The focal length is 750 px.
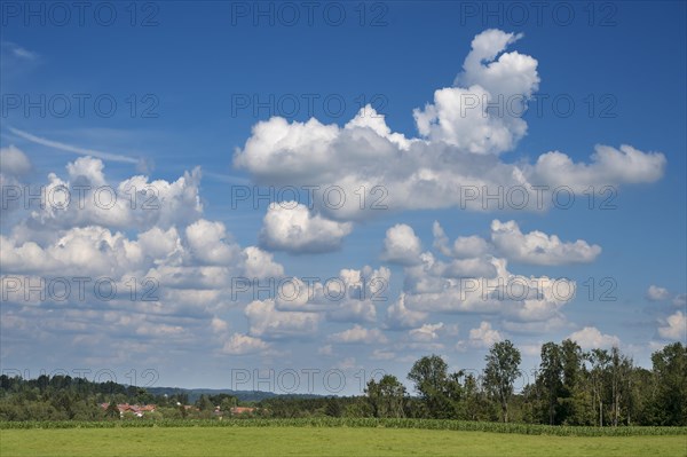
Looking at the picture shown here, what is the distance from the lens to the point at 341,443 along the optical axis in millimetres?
69688

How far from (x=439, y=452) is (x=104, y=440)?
3172 centimetres

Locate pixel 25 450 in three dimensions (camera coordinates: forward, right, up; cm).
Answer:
(6006, -2555, -1786)

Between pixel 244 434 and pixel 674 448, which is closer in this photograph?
pixel 674 448

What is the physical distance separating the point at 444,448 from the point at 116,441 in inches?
1210

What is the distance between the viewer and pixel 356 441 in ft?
238

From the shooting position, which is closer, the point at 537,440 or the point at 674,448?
the point at 674,448

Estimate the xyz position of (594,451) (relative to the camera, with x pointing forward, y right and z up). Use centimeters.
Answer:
(6569, 2210, -1963)

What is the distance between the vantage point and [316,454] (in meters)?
60.2

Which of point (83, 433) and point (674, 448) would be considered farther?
point (83, 433)

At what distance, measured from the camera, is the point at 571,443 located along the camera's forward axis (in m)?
74.7

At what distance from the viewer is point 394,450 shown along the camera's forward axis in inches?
2557

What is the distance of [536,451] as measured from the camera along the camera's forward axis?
2549 inches

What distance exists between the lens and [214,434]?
78812 millimetres

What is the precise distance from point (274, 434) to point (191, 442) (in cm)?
1114

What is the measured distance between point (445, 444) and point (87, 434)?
119 ft

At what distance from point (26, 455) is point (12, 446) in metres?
7.94

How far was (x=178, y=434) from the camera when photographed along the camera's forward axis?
78.2 meters

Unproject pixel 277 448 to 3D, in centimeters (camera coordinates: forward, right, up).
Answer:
(6500, -573, -1913)

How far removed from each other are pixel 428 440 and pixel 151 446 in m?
27.4

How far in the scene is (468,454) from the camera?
62.6 metres
